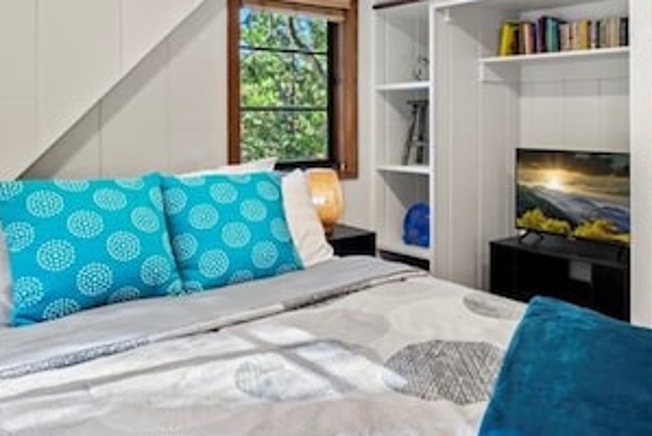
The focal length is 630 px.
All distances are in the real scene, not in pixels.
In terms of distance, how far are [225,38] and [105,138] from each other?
756 millimetres

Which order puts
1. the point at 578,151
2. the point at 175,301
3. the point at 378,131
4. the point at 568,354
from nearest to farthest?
1. the point at 568,354
2. the point at 175,301
3. the point at 578,151
4. the point at 378,131

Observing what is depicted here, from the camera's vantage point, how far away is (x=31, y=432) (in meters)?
1.31

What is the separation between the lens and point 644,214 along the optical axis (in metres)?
2.43

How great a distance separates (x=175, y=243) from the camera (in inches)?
86.7

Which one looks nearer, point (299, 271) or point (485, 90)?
point (299, 271)

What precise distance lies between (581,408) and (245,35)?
289 cm

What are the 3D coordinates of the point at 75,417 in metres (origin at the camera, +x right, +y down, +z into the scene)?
(-0.43, 0.35, 1.35)

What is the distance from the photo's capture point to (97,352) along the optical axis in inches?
65.9

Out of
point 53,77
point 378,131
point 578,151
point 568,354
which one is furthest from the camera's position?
point 378,131

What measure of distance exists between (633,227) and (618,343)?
1.39 m

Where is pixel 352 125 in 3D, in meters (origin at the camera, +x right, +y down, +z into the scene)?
(0.17, -0.56, 3.83)

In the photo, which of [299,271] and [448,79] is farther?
[448,79]

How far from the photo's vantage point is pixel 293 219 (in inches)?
95.7

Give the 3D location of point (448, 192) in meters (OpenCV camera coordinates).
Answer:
(0.68, -0.14, 3.47)

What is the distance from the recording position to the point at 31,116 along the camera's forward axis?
2514 millimetres

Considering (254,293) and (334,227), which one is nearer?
(254,293)

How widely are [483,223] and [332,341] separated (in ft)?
7.19

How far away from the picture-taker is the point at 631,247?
2.51 metres

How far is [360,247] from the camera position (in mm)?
3250

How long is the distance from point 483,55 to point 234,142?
1.43 m

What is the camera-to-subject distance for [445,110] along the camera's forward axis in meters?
3.39

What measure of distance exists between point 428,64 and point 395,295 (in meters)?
2.10
